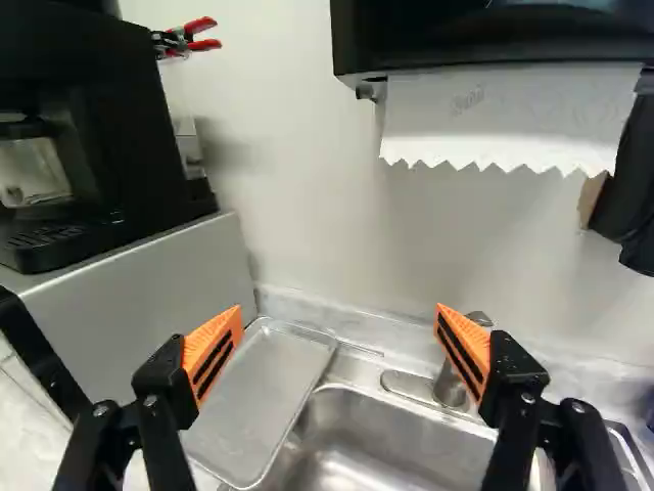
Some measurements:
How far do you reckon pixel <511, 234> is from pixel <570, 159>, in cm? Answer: 24.1 cm
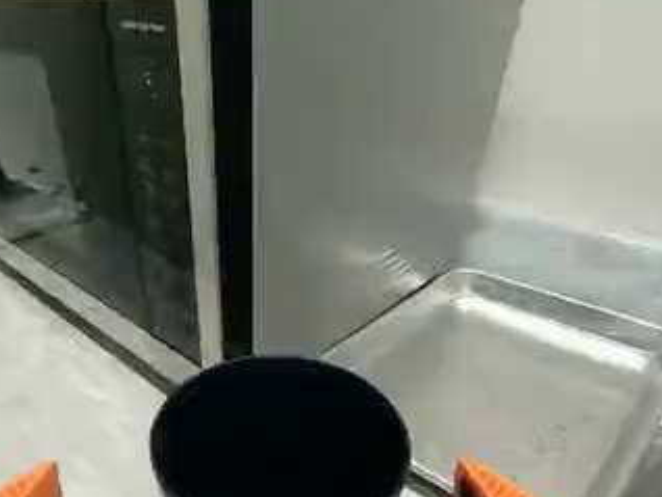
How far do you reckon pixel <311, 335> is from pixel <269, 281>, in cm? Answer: 9.1 cm
